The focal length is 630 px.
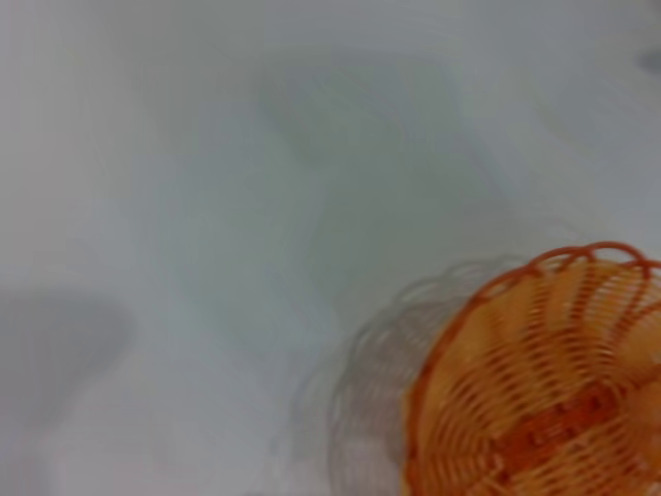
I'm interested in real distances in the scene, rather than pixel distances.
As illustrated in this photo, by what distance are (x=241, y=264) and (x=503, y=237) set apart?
14.0 cm

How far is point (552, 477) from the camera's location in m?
0.267

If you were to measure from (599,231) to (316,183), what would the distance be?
166 millimetres

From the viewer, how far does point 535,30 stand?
38.5 centimetres

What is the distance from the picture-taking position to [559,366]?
0.289 m

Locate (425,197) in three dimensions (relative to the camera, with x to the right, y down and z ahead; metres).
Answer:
(0.051, -0.027, 0.315)

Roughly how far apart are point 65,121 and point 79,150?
0.014 meters

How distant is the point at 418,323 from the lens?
290 millimetres

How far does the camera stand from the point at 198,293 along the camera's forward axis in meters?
0.257

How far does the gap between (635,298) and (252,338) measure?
18.8 centimetres

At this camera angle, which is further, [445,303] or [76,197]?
[445,303]

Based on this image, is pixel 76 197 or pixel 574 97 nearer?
pixel 76 197

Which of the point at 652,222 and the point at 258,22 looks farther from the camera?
the point at 652,222

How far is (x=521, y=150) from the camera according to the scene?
0.349 m

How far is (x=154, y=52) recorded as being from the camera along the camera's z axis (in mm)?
286

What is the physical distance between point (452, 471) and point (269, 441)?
7.4 centimetres

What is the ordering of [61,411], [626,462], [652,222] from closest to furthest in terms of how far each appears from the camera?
1. [61,411]
2. [626,462]
3. [652,222]

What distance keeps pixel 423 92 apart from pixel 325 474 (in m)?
0.200

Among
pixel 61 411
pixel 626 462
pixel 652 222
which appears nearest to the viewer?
pixel 61 411

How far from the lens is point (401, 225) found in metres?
0.304

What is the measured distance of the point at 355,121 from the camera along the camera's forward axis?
1.031ft

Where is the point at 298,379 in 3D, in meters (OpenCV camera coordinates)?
(-0.010, 0.053, 0.261)

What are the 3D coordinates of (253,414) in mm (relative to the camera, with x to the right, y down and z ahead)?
(-28, 65, 250)
